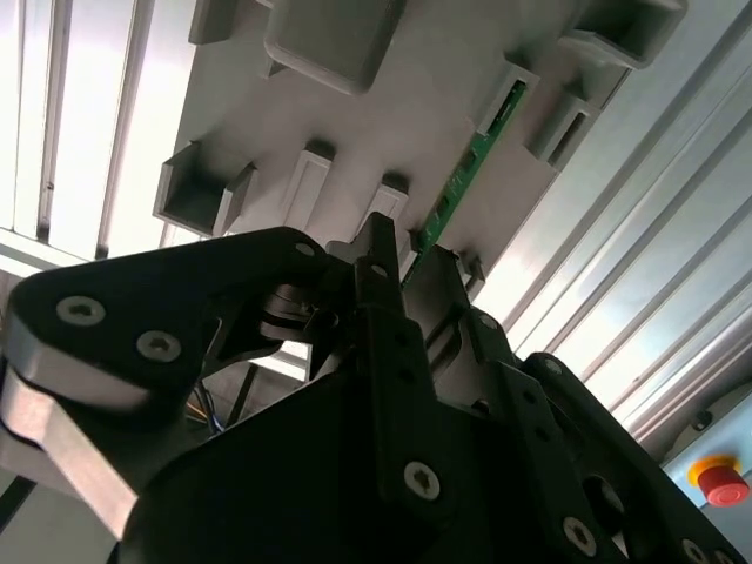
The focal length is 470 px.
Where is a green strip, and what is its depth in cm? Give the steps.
Pixel: (482, 143)
Endpoints: (418, 249), (519, 81)
Apparent size = sqrt((519 - 418)**2 + (249 - 81)**2) = 196 px
Real size ~ 10.6 cm
Distance = focal length * real size / apparent size = 470 * 10.6 / 196 = 25.4 cm
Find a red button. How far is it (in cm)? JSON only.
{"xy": [724, 488], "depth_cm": 32.5}
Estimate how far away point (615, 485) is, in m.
0.096
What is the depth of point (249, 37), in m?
0.237
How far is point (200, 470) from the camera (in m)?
0.061
